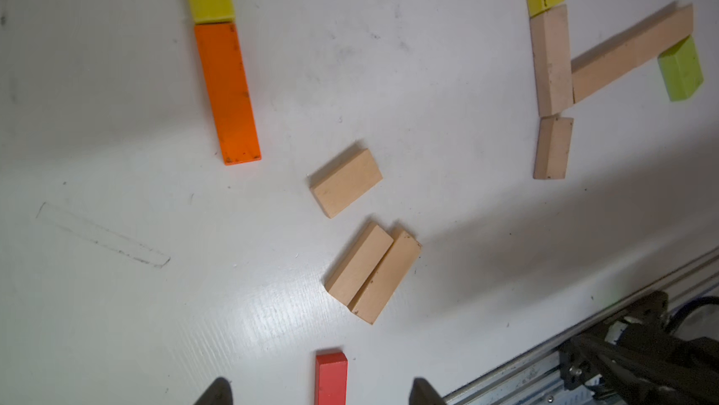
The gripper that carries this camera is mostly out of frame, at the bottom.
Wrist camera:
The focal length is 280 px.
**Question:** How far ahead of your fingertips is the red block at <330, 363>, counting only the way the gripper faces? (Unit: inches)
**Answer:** 4.9

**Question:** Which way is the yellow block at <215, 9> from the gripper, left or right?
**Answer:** left

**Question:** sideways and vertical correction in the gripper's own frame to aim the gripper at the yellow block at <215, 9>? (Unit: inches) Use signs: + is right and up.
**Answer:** [-2.8, 5.1]

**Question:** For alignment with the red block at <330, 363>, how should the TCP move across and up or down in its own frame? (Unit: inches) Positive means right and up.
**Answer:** [0.4, -5.4]

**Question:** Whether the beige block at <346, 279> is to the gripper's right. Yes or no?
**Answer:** yes

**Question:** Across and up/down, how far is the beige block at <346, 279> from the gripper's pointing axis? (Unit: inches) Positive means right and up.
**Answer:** [0.9, -2.5]

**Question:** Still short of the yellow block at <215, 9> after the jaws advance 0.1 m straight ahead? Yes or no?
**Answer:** yes

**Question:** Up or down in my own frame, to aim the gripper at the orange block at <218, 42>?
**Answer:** up

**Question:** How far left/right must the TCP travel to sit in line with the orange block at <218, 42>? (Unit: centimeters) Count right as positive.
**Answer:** -7.2

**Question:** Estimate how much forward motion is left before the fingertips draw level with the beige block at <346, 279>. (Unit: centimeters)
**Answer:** 14.9

